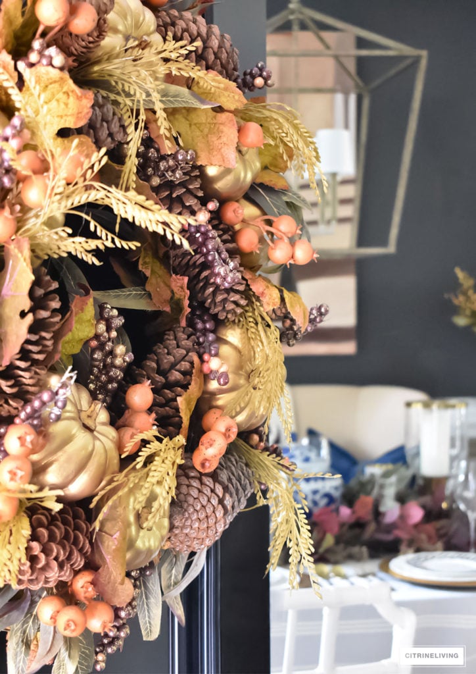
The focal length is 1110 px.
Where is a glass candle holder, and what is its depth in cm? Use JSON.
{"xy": [436, 437], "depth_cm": 215.3}
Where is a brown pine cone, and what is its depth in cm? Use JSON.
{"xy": [164, 378], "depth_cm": 104.8}
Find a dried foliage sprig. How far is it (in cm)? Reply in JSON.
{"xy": [283, 511], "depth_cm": 107.8}
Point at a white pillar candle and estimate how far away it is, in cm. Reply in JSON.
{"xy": [435, 443], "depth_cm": 215.1}
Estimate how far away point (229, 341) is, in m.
1.059
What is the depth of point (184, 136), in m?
1.027
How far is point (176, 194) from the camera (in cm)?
102.1
